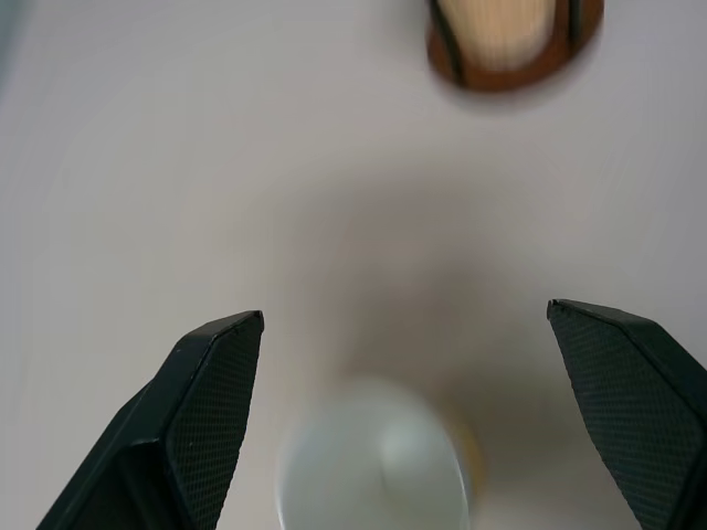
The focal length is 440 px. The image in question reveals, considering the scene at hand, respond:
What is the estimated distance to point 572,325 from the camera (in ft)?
0.310

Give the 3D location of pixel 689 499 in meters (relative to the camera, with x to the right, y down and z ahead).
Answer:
(0.048, 0.034, 0.062)

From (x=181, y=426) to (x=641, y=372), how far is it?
73mm

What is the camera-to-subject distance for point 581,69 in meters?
0.230

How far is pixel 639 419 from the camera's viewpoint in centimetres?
7.2

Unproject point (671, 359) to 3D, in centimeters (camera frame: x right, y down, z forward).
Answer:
(5.1, 1.5, 6.9)

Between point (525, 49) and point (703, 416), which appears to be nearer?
point (703, 416)

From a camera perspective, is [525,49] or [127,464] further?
[525,49]

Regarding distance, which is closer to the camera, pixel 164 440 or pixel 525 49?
pixel 164 440

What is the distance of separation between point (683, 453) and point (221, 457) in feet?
0.237

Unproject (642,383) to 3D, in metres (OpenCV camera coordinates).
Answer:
(0.047, 0.019, 0.070)

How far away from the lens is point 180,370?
0.232 feet

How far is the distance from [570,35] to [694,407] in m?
0.231

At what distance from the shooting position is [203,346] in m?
0.076

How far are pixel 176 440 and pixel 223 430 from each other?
0.016 metres

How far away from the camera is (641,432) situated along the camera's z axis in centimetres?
7.1

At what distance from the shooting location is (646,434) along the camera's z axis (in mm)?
70

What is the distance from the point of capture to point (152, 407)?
6.4cm

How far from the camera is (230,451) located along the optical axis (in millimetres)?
79

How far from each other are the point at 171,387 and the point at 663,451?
0.252 feet
